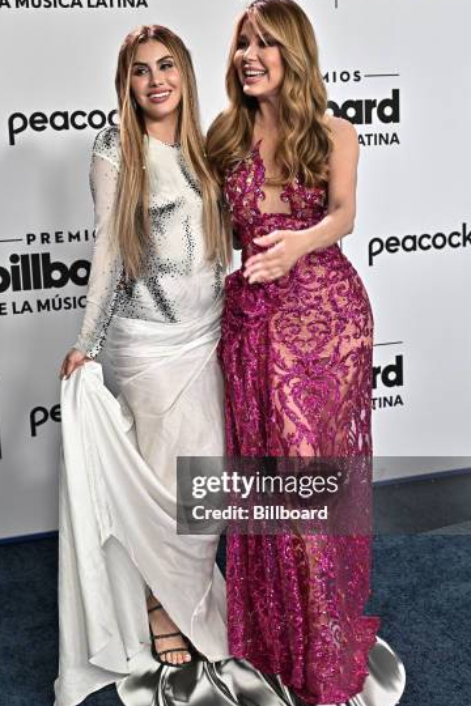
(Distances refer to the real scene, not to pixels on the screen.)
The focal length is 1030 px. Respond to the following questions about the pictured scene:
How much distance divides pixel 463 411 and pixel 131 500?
215 cm

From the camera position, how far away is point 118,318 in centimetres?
290

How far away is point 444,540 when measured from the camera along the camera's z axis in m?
3.80

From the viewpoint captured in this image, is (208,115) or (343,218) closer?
(343,218)

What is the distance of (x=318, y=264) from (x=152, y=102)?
618 mm

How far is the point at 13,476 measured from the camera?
3.94 m

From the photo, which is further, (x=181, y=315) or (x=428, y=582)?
(x=428, y=582)

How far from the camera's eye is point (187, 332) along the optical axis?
2888 millimetres

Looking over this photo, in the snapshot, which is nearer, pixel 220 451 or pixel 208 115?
pixel 220 451

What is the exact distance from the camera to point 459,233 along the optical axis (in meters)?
4.40

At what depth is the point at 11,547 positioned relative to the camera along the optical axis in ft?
12.9

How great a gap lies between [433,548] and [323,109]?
1.78 metres

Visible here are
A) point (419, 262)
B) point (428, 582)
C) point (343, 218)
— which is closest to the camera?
point (343, 218)

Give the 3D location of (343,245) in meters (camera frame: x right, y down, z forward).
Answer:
(0.44, -0.44, 4.23)

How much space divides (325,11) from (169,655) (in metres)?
2.53

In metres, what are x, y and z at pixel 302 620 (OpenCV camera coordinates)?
(0.18, 0.71, 2.72)

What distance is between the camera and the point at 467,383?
455 centimetres

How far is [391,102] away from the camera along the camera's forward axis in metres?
4.20

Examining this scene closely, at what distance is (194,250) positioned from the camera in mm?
2815

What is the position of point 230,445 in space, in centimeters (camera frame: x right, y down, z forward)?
(-1, 26, 289)

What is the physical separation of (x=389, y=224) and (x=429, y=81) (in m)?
0.60

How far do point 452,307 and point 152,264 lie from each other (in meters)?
2.01

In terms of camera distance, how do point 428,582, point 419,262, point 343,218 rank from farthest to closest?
point 419,262 > point 428,582 > point 343,218
